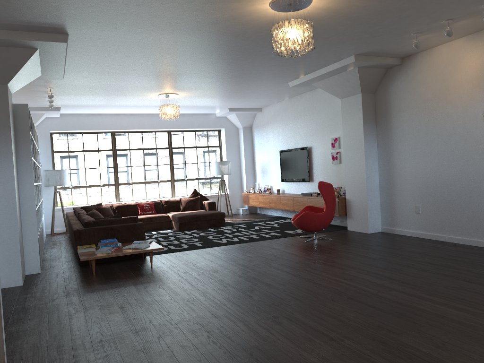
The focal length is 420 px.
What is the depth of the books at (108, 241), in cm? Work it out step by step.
Edges: (100, 242), (117, 240)
True span ≈ 25.4 cm
Span in the image = √((117 − 100)² + (242 − 240)²) = 17 px
Depth = focal length × true span / span in the image = 420 × 25.4 / 17 = 627.5 cm
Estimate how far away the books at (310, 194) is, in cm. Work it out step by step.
Edges: (301, 194), (320, 194)
True span ≈ 43.6 cm
Span in the image = 320 − 301 = 19 px
Depth = focal length × true span / span in the image = 420 × 43.6 / 19 = 963.8 cm
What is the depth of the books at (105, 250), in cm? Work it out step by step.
Edges: (97, 249), (118, 248)
True span ≈ 30.2 cm
Span in the image = √((118 − 97)² + (249 − 248)²) = 21 px
Depth = focal length × true span / span in the image = 420 × 30.2 / 21 = 604.0 cm
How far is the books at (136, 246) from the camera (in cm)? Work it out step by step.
Edges: (123, 247), (148, 246)
True span ≈ 37.0 cm
Span in the image = √((148 − 123)² + (247 − 246)²) = 25 px
Depth = focal length × true span / span in the image = 420 × 37.0 / 25 = 621.6 cm
